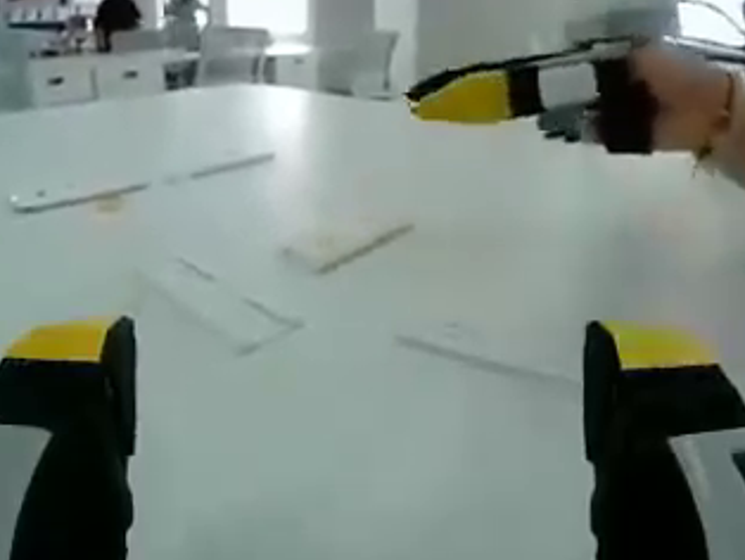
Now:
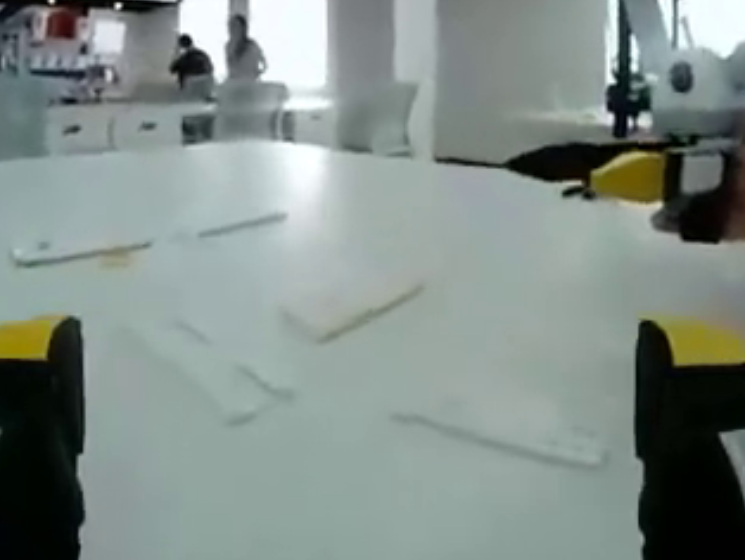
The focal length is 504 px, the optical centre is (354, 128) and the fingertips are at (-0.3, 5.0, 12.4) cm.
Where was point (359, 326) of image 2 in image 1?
[356, 257]
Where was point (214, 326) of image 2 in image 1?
[216, 263]
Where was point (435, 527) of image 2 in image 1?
[435, 450]
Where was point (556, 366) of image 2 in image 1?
[546, 296]
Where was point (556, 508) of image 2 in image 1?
[548, 432]
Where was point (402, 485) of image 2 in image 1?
[403, 409]
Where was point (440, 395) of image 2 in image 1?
[439, 321]
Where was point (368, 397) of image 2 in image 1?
[371, 324]
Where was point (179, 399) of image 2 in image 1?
[183, 334]
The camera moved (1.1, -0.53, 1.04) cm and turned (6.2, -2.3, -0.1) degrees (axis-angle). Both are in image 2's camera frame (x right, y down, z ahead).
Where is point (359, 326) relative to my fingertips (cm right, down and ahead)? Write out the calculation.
In image 1: (356, 257)
Lens distortion: small
Without the rotation = (356, 257) rotated by (-6.2, 2.3, 0.1) degrees = (376, 317)
Shift in x = 376 - 359 = 17 px
Pixels from centre = 376 - 354 = 22 px
Depth = (focal length · move right - pixels from centre · move ahead) / shift = (504 · 1.1 - 22 · 1.04) / 17 = (554.4 - 22.88) / 17 = 531.52 / 17 = 31.3 cm
Right of the camera ≈ 0.3 cm
Down from the camera ≈ 13.0 cm
Offset = (right, down, depth) - fingertips = (0.3, 13.0, 31.3) - (-0.3, 5.0, 12.4) = (0.6, 8.0, 18.9) cm
Between the fingers? no
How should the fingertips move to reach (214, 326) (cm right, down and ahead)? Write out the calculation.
In image 1: (216, 263)
Lens distortion: too large to triangulate
Depth by eye ≈ 30.8 cm
Right of the camera ≈ -9.3 cm
Down from the camera ≈ 13.2 cm
Offset = (right, down, depth) - fingertips = (-9.3, 13.2, 30.8) - (-0.3, 5.0, 12.4) = (-9.0, 8.2, 18.4) cm
Between the fingers? no
